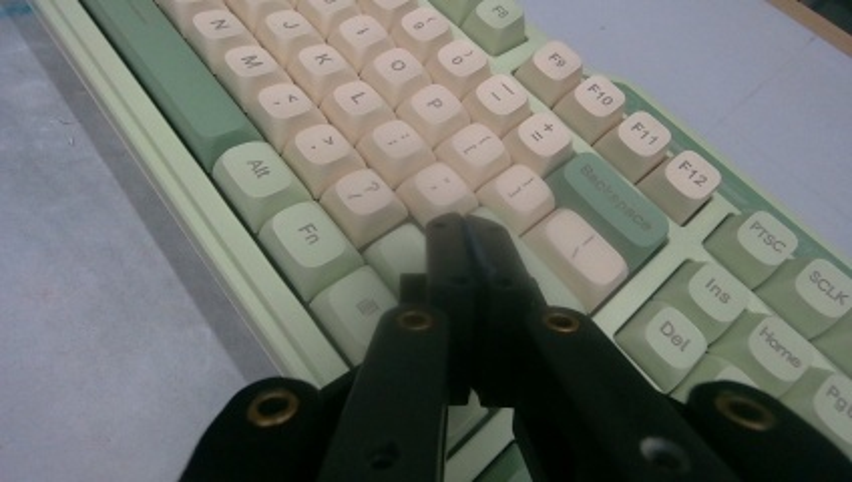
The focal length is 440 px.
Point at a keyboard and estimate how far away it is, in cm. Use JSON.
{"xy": [326, 121], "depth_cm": 12.8}
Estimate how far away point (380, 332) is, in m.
0.069
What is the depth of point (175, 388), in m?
0.109
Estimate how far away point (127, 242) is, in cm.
12.6
